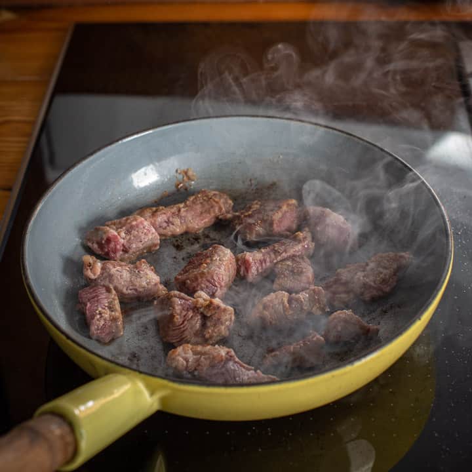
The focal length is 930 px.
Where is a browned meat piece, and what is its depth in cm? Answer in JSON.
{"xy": [214, 365], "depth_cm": 54.5}
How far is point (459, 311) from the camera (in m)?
0.624
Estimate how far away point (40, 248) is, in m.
0.611
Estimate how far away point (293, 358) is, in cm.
55.7
